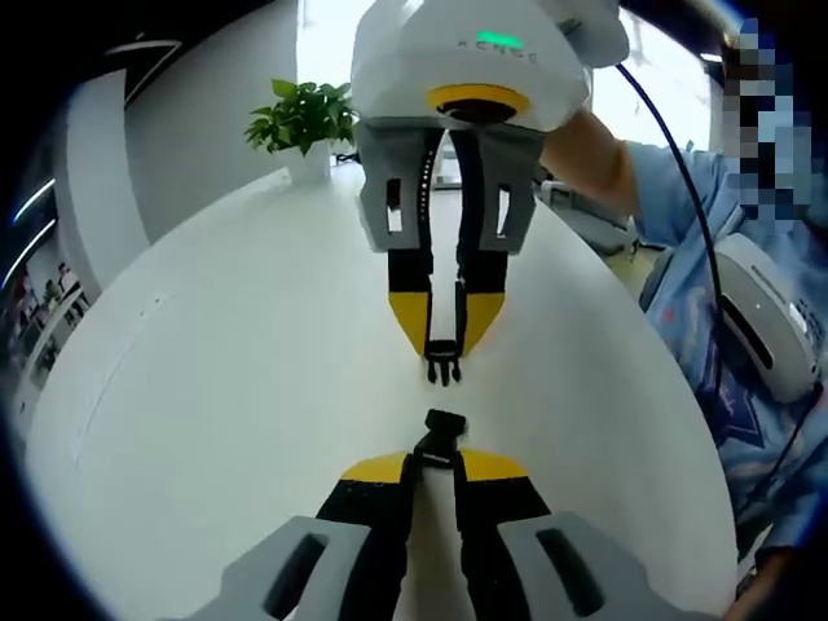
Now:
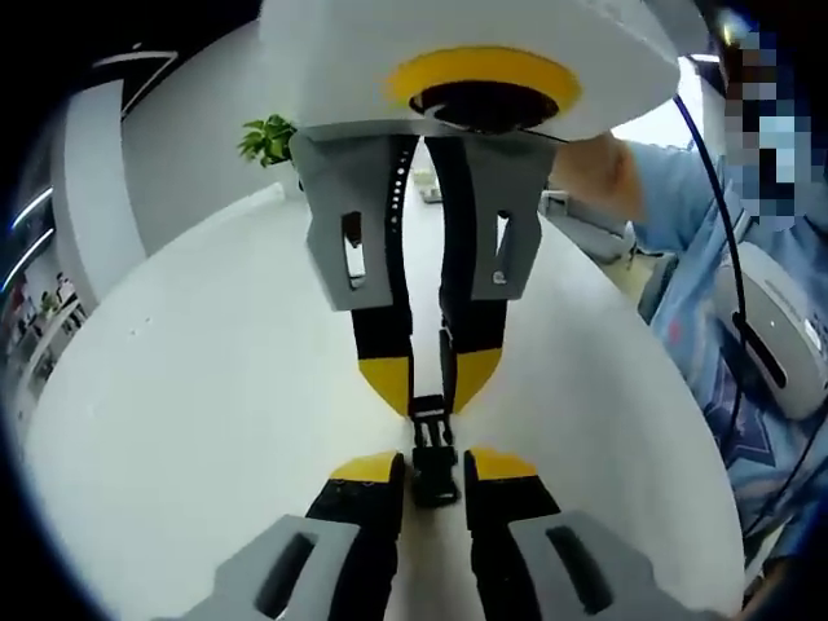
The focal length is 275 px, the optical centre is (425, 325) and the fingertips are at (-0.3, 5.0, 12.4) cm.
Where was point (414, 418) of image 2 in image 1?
[429, 356]
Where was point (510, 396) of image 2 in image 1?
[512, 349]
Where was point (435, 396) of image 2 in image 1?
[448, 341]
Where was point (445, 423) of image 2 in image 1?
[455, 363]
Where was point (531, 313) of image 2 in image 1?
[533, 283]
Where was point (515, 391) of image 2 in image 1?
[517, 345]
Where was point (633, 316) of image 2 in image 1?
[627, 293]
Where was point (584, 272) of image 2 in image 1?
[581, 253]
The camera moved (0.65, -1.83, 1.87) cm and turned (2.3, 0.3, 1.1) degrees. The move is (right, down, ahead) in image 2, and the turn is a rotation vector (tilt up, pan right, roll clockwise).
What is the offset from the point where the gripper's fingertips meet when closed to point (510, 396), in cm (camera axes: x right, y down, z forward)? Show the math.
In image 1: (512, 349)
Lens distortion: small
Corrected for the turn = (512, 349) rotated by (-2.3, -0.3, -1.1) degrees = (511, 358)
Disparity in y = 358 − 396 = -38 px
Pixels from centre = 358 − 325 = 33 px
Depth = (focal length × move down − pixels from centre × move ahead) / disparity = (275 × (-1.83) − 33 × 1.87) / (-38) = (-503.25 − 61.71) / (-38) = -564.96 / (-38) = 14.9 cm
Right of the camera ≈ 4.9 cm
Down from the camera ≈ 4.1 cm
Offset = (right, down, depth) − fingertips = (4.9, 4.1, 14.9) − (-0.3, 5.0, 12.4) = (5.2, -0.9, 2.5) cm
Would closing now pinch that exact spot? no
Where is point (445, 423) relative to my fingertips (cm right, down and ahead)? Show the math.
In image 1: (455, 363)
Lens distortion: too large to triangulate
Estimated depth ≈ 13.1 cm
Right of the camera ≈ 1.0 cm
Down from the camera ≈ 4.9 cm
Offset = (right, down, depth) − fingertips = (1.0, 4.9, 13.1) − (-0.3, 5.0, 12.4) = (1.3, -0.1, 0.7) cm
Would closing now pinch that exact spot? maybe
